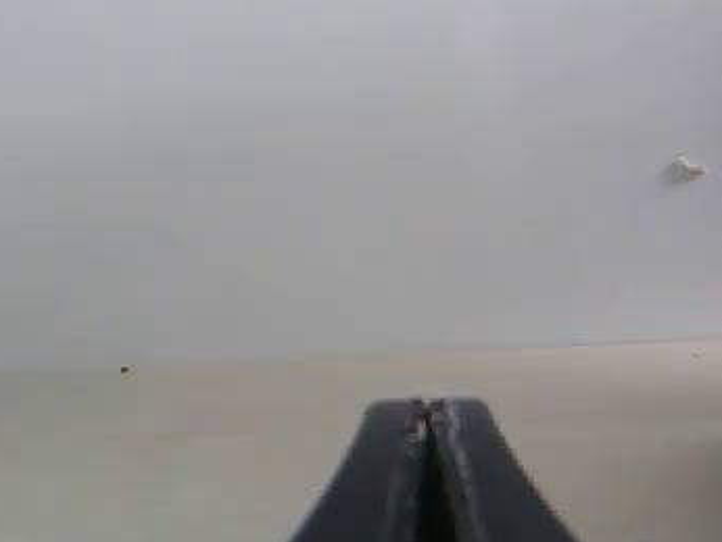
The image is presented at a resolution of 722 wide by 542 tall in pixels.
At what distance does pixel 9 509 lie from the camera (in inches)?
22.70

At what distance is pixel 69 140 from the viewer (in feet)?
2.246

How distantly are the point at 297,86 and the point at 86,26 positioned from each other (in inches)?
5.42

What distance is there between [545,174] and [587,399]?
14.8 centimetres

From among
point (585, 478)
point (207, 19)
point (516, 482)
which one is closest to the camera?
point (516, 482)

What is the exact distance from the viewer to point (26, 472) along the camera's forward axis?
61.4cm

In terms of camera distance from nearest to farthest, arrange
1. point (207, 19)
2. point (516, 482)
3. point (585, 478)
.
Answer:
1. point (516, 482)
2. point (585, 478)
3. point (207, 19)

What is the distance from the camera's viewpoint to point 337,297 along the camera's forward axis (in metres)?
0.710

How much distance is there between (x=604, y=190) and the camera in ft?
2.190

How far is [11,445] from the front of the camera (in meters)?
0.645

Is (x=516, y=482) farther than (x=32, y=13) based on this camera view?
No

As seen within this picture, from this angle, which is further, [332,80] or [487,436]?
[332,80]

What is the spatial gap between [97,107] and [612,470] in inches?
15.46

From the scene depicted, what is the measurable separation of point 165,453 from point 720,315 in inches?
14.71

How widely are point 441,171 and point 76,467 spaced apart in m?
0.286

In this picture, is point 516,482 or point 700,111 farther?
point 700,111

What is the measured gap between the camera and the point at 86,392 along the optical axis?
705 mm

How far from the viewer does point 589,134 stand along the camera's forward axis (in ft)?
2.148

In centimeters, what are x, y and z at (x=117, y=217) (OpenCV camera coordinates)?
(-16.3, -3.6, 70.1)

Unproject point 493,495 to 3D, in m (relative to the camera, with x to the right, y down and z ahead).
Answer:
(0.012, 0.020, 0.093)

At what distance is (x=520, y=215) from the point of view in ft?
2.226

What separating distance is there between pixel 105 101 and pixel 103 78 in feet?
0.049

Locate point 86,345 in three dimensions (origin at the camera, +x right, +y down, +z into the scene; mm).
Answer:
(-191, 51, 738)
